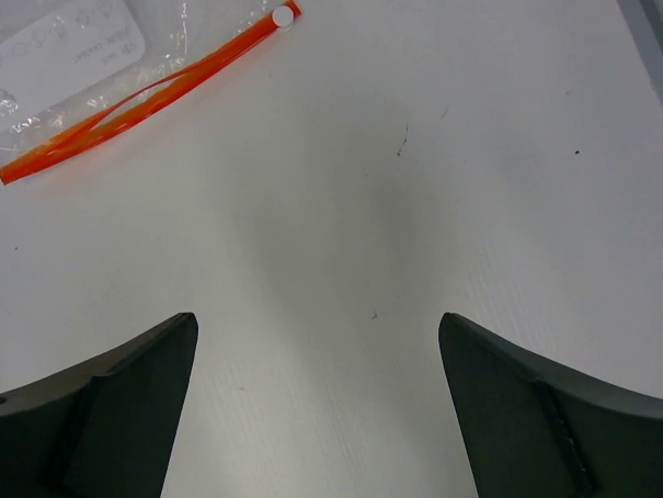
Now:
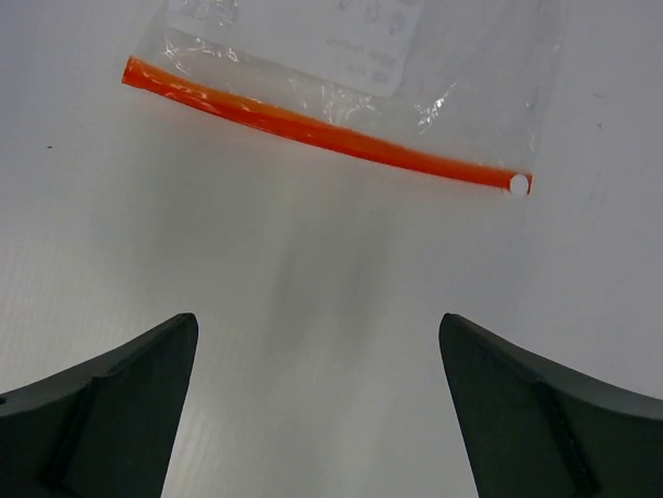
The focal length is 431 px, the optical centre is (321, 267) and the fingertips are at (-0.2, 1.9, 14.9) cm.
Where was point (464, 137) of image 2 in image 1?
[218, 23]
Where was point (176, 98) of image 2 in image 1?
[39, 166]
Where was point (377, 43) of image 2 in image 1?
[105, 31]
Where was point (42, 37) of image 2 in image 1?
out of view
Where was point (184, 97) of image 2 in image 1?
[42, 160]
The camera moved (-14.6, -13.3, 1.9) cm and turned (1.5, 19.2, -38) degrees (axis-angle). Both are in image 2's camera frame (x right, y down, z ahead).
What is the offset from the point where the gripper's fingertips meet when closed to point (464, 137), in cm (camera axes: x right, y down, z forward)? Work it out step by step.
Match in image 1: (218, 23)
Lens distortion: small
Corrected for the turn = (218, 23) rotated by (-1.5, -19.2, 38) degrees = (253, -39)
Parallax in x = 253 - 464 = -211 px
Pixels from centre = 253 - 321 = -68 px
Depth = (focal length * move right - pixels from centre * move ahead) / parallax = (431 * (-14.6) - (-68) * 1.9) / (-211) = (-6292.6 - (-129.2)) / (-211) = -6163.4 / (-211) = 29.2 cm
Right of the camera = (x - centre x) * depth / focal length = (464 - 321) * 29.2 / 431 = 9.7 cm
Down from the camera = (y - centre y) * depth / focal length = (137 - 267) * 29.2 / 431 = -8.8 cm
Offset = (right, down, depth) - fingertips = (9.7, -8.8, 29.2) - (-0.2, 1.9, 14.9) = (9.9, -10.7, 14.3) cm
Between the fingers? no
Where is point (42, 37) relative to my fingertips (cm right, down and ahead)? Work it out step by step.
Match in image 1: out of view, so can't triangulate
Depth by eye: about 22.7 cm
Right of the camera: about -14.9 cm
Down from the camera: about -12.3 cm
Offset = (right, down, depth) - fingertips = (-14.9, -12.3, 22.7) - (-0.2, 1.9, 14.9) = (-14.7, -14.2, 7.8) cm
Between the fingers? no
